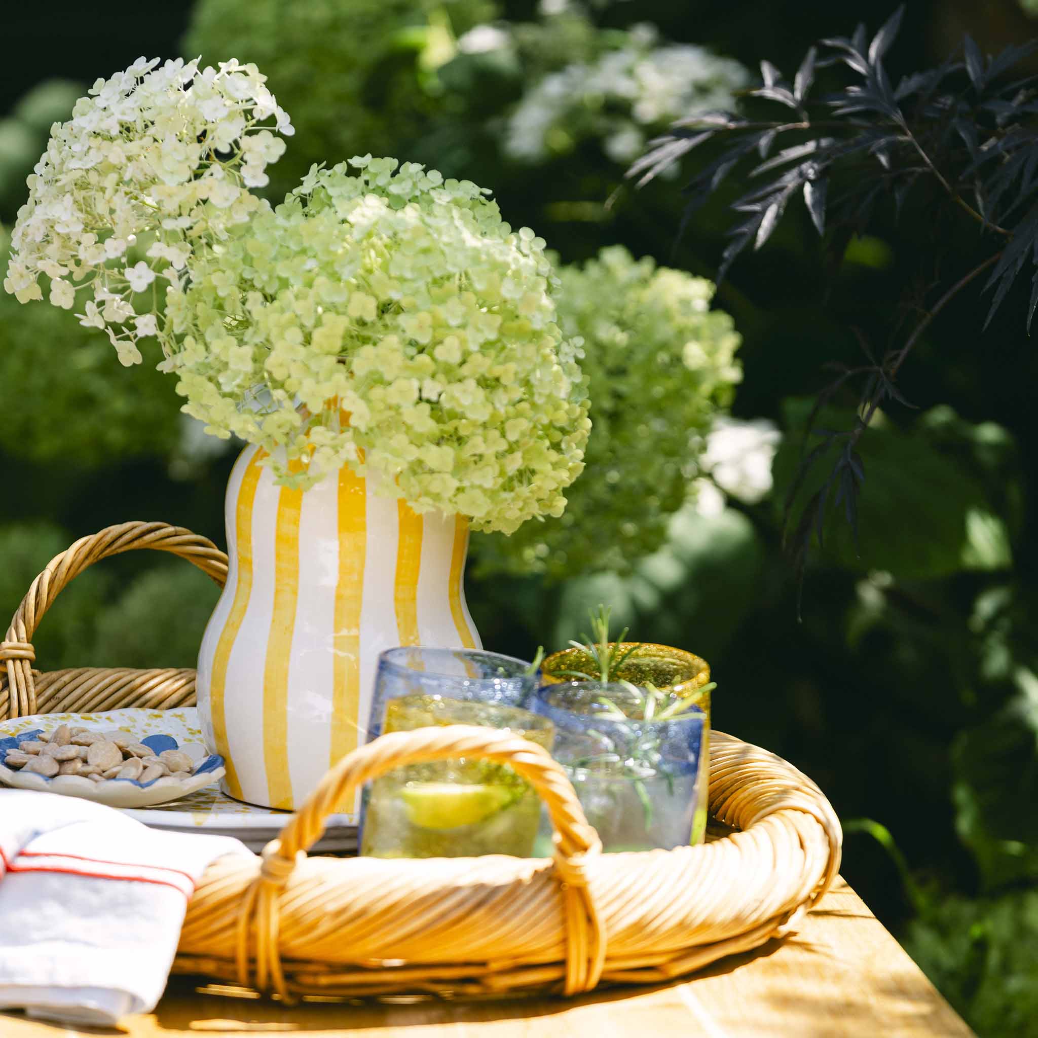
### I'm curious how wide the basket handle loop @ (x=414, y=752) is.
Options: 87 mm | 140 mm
140 mm

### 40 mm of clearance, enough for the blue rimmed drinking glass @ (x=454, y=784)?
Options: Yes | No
No

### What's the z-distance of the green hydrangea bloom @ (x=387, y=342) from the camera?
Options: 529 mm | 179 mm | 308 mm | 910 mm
910 mm

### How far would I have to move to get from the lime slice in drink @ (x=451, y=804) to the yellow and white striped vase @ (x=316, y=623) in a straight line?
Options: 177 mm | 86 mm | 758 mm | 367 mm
177 mm

